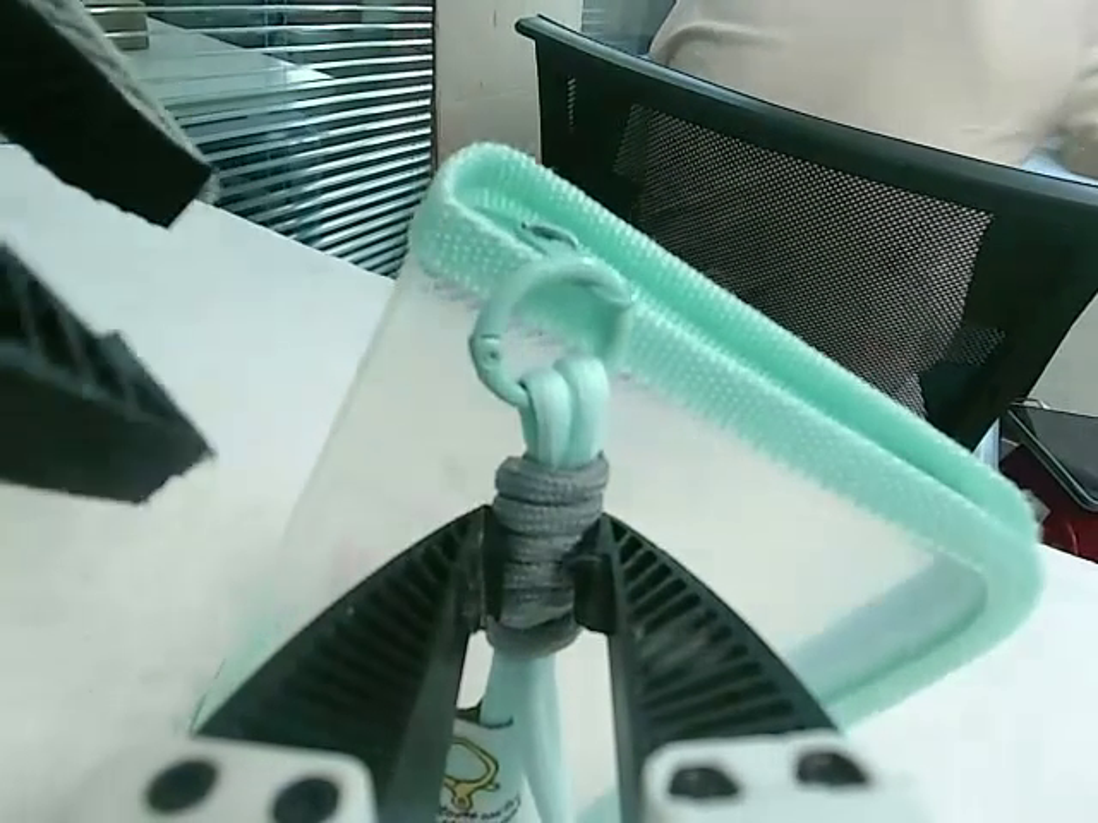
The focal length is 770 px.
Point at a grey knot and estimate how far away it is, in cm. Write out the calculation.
Pixel: (542, 506)
Edge pixels: (543, 653), (551, 468)
Span in the image = √((551 - 543)² + (653 - 468)²) = 185 px
Physical span ≈ 3.5 cm
Depth = focal length × physical span / span in the image = 770 × 3.5 / 185 = 14.6 cm
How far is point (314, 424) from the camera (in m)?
0.413
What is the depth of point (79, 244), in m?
0.522
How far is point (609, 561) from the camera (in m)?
0.127
